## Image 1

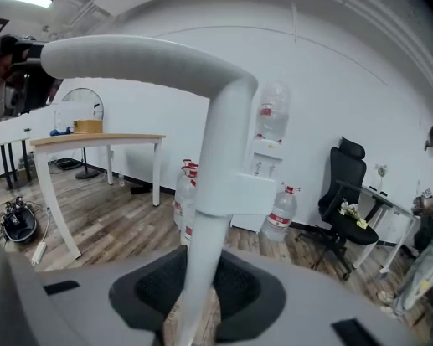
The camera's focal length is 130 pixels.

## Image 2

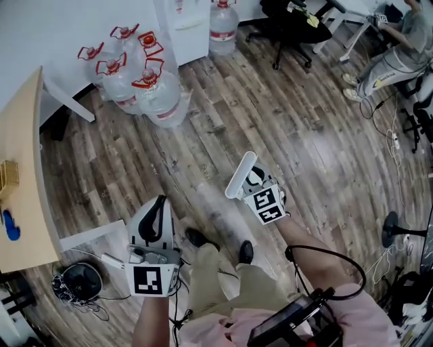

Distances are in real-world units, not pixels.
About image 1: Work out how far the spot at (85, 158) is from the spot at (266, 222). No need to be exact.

2721 mm

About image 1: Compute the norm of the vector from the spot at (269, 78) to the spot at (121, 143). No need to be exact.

1406 mm

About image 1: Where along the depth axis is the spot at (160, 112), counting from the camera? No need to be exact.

1335 mm

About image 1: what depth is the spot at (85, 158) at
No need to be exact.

1431 mm

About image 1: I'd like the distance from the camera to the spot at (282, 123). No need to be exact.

949 mm

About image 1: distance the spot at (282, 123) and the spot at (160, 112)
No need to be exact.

1276 mm

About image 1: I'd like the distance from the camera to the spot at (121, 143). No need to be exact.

693 mm

